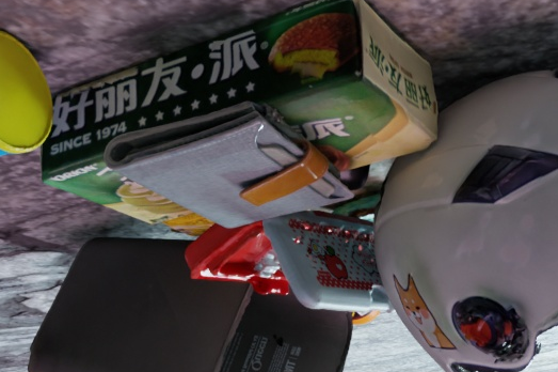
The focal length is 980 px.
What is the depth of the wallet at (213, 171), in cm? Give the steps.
Edge pixels: (105, 152), (353, 196)
Real size ≈ 15.4 cm
Apparent size = √((353 − 105)² + (196 − 152)²) = 252 px
Depth = focal length × real size ÷ apparent size = 980 × 15.4 ÷ 252 = 59.9 cm
